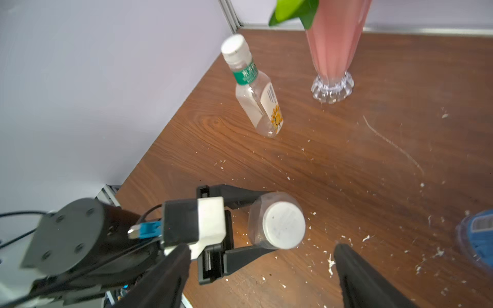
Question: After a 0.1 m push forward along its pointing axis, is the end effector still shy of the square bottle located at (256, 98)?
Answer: Yep.

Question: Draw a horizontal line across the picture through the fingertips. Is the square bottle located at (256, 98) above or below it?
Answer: Above.

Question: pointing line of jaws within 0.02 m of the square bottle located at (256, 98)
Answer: Nope.

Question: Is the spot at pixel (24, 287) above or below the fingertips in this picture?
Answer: Below.

